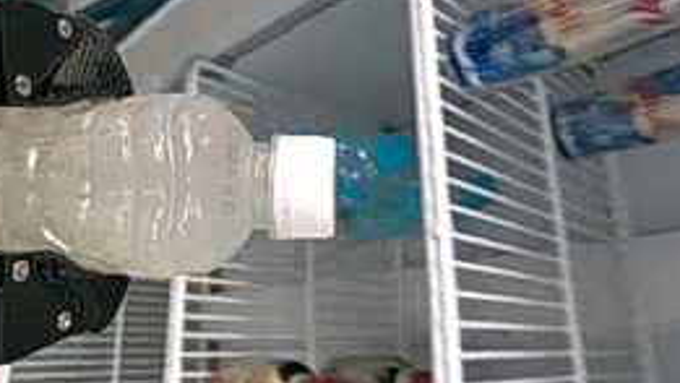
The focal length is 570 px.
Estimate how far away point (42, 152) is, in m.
0.145
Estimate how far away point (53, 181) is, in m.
0.145
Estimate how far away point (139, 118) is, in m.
0.147
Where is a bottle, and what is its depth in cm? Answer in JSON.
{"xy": [134, 183], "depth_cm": 14.4}
